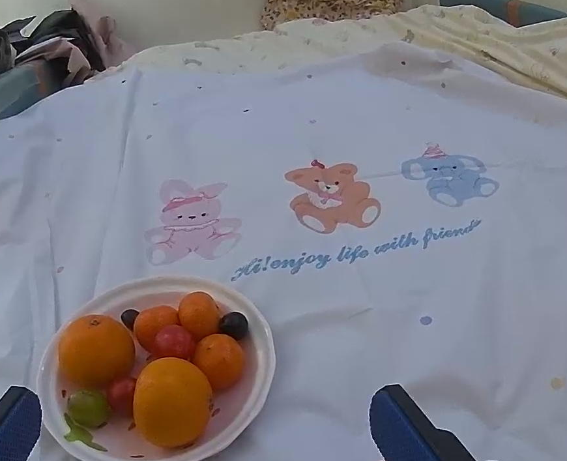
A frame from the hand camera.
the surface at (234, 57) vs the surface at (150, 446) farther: surface at (234, 57)
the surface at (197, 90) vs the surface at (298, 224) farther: surface at (197, 90)
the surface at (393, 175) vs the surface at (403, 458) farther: surface at (393, 175)
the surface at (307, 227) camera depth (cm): 43.3
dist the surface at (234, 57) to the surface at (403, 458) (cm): 105.9
